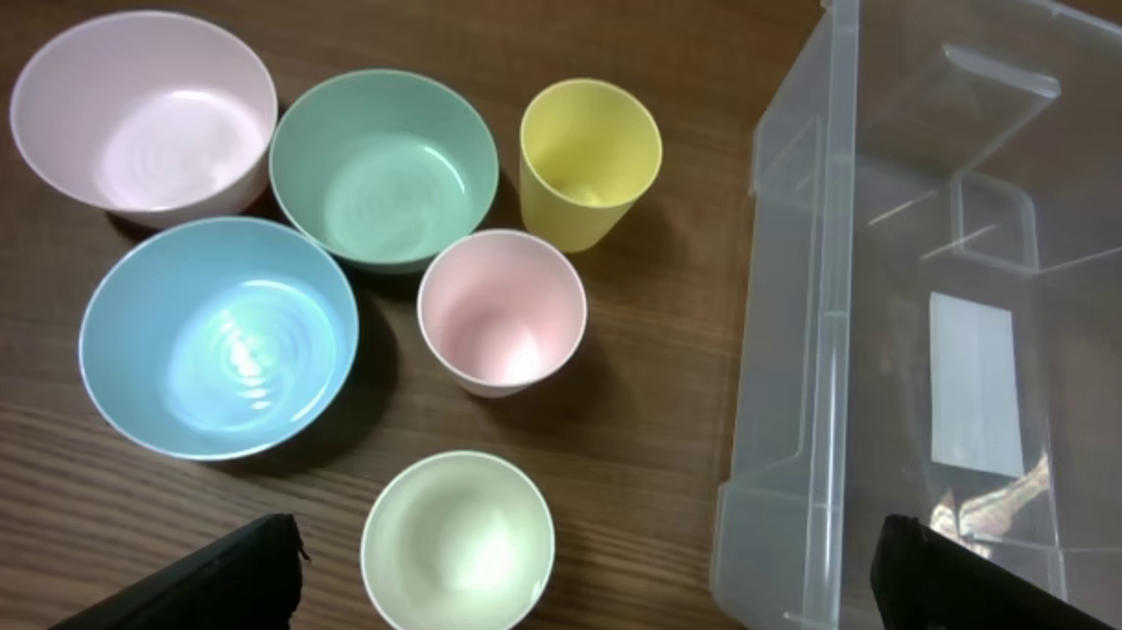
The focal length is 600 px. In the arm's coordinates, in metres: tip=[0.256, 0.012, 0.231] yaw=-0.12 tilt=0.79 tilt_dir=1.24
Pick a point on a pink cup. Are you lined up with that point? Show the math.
Pink cup: pixel (502, 295)
Where the gripper would land if lowered vertically: (496, 530)
Error right in the picture ≈ -0.005 m
Error up in the picture ≈ 0.126 m
Picture right, in the arm's axes = (cos(yaw), sin(yaw)) = (cos(-0.12), sin(-0.12)) = (0.993, -0.120)
Picture up, in the arm's axes = (-sin(yaw), cos(yaw)) = (0.120, 0.993)
Move = error right × picture right + error up × picture up = -0.005 × (0.993, -0.120) + 0.126 × (0.120, 0.993) = (0.010, 0.126) m
New position = tip + move = (0.256, 0.012) + (0.010, 0.126) = (0.266, 0.138) m
Distance to move = √(0.010² + 0.126²) = 0.126 m
Lined up (within 0.02 m)? 0.126 ≥ 0.02, so no
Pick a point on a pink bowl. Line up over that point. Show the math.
Pink bowl: pixel (144, 100)
Where the gripper would land if lowered vertically: (496, 530)
Error right in the picture ≈ -0.216 m
Error up in the picture ≈ 0.234 m
Picture right, in the arm's axes = (cos(yaw), sin(yaw)) = (cos(-0.12), sin(-0.12)) = (0.993, -0.120)
Picture up, in the arm's axes = (-sin(yaw), cos(yaw)) = (0.120, 0.993)
Move = error right × picture right + error up × picture up = -0.216 × (0.993, -0.120) + 0.234 × (0.120, 0.993) = (-0.186, 0.258) m
New position = tip + move = (0.256, 0.012) + (-0.186, 0.258) = (0.070, 0.270) m
Distance to move = √((-0.186)² + 0.258²) = 0.318 m
Lined up before the move (within 0.02 m)? 0.318 ≥ 0.02, so no
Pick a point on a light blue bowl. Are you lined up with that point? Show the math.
Light blue bowl: pixel (218, 323)
Where the gripper would land if lowered vertically: (496, 530)
Error right in the picture ≈ -0.155 m
Error up in the picture ≈ 0.104 m
Picture right, in the arm's axes = (cos(yaw), sin(yaw)) = (cos(-0.12), sin(-0.12)) = (0.993, -0.120)
Picture up, in the arm's axes = (-sin(yaw), cos(yaw)) = (0.120, 0.993)
Move = error right × picture right + error up × picture up = -0.155 × (0.993, -0.120) + 0.104 × (0.120, 0.993) = (-0.141, 0.122) m
New position = tip + move = (0.256, 0.012) + (-0.141, 0.122) = (0.115, 0.134) m
Distance to move = √((-0.141)² + 0.122²) = 0.186 m
Lined up (within 0.02 m)? 0.186 ≥ 0.02, so no
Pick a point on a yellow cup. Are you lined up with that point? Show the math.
Yellow cup: pixel (592, 146)
Where the gripper would land if lowered vertically: (496, 530)
Error right in the picture ≈ 0.044 m
Error up in the picture ≈ 0.223 m
Picture right, in the arm's axes = (cos(yaw), sin(yaw)) = (cos(-0.12), sin(-0.12)) = (0.993, -0.120)
Picture up, in the arm's axes = (-sin(yaw), cos(yaw)) = (0.120, 0.993)
Move = error right × picture right + error up × picture up = 0.044 × (0.993, -0.120) + 0.223 × (0.120, 0.993) = (0.070, 0.216) m
New position = tip + move = (0.256, 0.012) + (0.070, 0.216) = (0.326, 0.228) m
Distance to move = √(0.070² + 0.216²) = 0.227 m
Lined up (within 0.02 m)? 0.227 ≥ 0.02, so no
